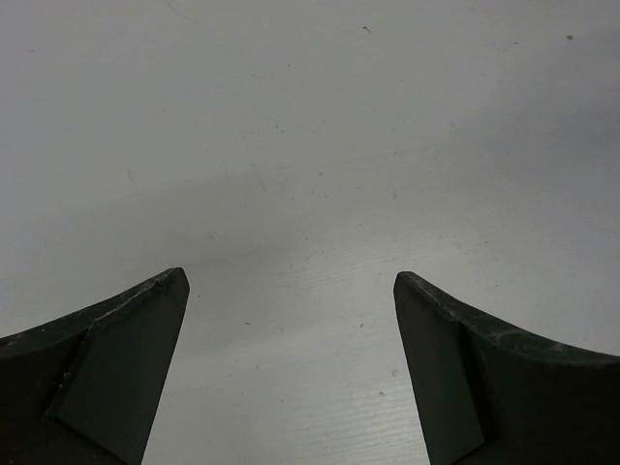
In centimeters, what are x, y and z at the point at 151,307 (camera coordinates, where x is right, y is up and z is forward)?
(-4.7, -2.2, 11.8)

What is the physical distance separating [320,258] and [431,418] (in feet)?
0.738

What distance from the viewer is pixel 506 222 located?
0.337m

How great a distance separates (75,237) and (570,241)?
438 mm

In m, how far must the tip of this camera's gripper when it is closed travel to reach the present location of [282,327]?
0.177

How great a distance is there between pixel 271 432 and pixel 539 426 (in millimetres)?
274

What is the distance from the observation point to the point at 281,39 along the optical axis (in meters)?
0.380

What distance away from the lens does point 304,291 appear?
0.323 m

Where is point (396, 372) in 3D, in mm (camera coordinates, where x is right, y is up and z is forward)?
(76, -111, 307)

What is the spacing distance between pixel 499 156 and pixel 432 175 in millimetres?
67

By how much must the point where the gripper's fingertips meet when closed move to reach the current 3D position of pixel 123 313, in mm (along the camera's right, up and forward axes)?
(-42, -4, -49)

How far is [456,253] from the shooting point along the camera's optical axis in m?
0.330

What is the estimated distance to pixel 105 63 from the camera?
37.4 cm

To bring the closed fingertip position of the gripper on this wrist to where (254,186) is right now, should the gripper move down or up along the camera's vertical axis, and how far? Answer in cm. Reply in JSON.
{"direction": "up", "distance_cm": 6.2}

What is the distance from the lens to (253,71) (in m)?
0.372

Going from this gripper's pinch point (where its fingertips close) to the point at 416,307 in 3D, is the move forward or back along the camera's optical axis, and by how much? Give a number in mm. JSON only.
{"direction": "back", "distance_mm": 28}

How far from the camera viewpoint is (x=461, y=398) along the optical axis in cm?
8.7

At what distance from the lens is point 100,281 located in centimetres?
32.4

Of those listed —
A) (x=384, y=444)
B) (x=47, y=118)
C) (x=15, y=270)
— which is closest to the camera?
(x=384, y=444)

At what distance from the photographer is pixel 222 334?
1.031 feet

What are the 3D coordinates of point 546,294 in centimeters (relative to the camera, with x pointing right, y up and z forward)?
(20.9, -5.0, 32.2)

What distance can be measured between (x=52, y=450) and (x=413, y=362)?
0.101 meters

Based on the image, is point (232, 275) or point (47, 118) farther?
point (47, 118)

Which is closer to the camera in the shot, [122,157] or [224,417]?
[224,417]

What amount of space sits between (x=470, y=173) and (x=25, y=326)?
0.410m

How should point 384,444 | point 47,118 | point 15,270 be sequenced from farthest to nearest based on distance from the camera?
point 47,118, point 15,270, point 384,444

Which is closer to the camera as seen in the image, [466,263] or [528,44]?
[466,263]
